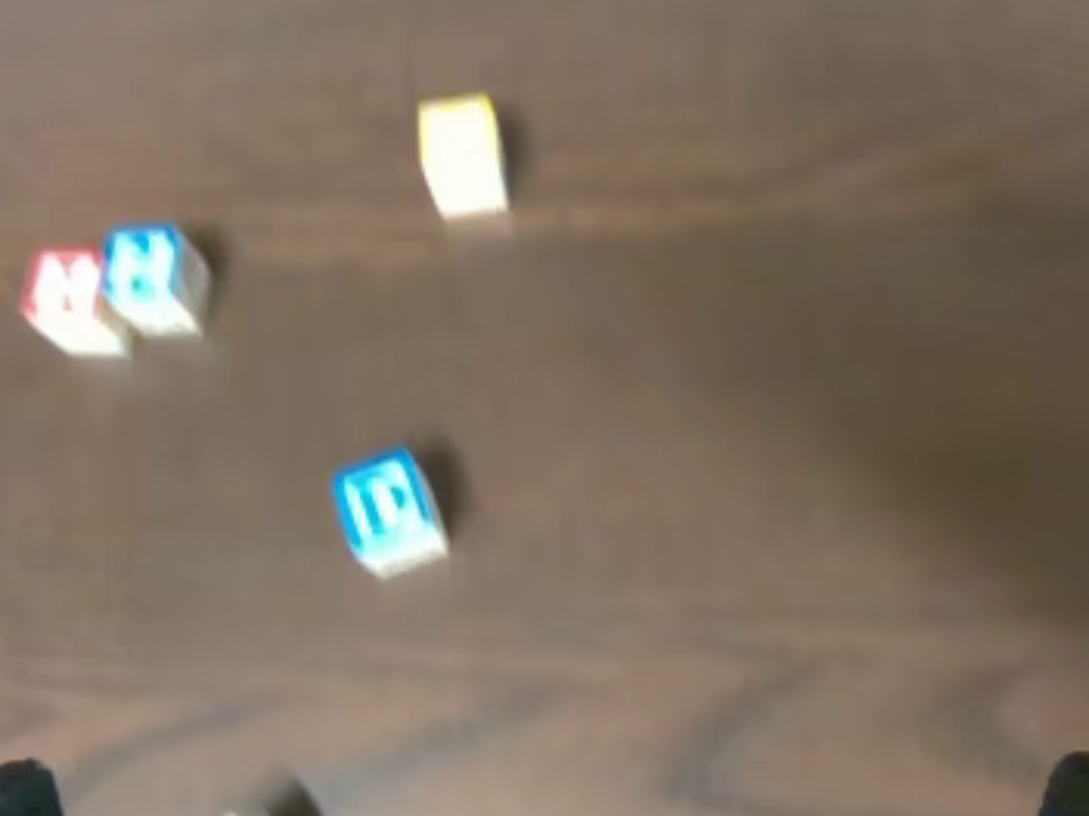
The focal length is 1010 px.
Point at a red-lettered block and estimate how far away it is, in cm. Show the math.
Location: (66, 311)
Opposite edges: (77, 249), (77, 352)
Span in pixels = 352 - 249 = 103 px
Actual span ~ 4.2 cm
Distance = focal length * actual span / span in pixels = 1010 * 4.2 / 103 = 41.2 cm
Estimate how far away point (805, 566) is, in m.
0.359
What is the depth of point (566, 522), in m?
0.375
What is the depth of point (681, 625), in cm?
35.8
